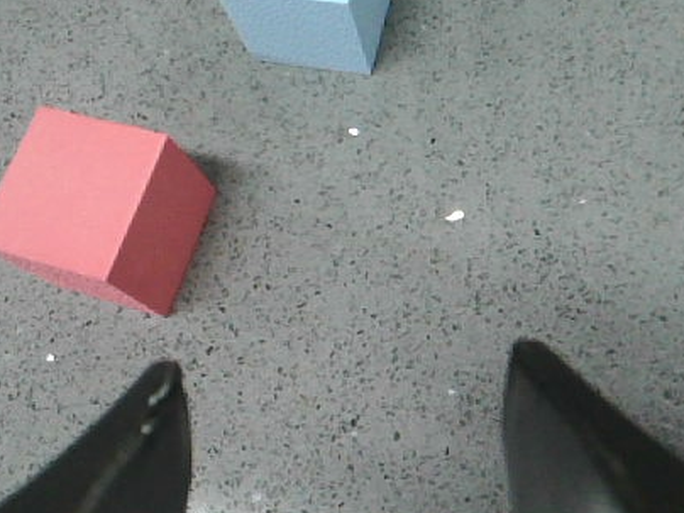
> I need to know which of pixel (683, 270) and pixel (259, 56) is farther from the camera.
pixel (259, 56)
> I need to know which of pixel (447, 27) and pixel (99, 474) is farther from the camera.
pixel (447, 27)
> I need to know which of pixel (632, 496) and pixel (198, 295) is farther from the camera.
pixel (198, 295)
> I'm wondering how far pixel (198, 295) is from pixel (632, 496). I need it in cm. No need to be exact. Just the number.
30
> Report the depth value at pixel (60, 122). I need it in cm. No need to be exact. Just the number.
33
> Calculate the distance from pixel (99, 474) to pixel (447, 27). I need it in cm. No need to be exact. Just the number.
33
